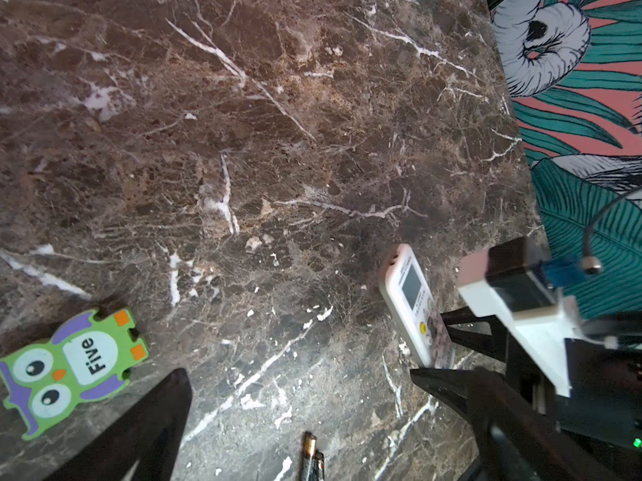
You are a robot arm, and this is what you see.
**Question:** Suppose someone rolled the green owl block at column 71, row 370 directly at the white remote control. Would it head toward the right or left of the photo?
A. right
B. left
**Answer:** A. right

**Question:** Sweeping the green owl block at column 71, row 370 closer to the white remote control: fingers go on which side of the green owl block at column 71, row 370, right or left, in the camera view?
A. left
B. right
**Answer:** A. left

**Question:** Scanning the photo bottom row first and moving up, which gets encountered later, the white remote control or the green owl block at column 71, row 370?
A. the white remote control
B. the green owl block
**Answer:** A. the white remote control

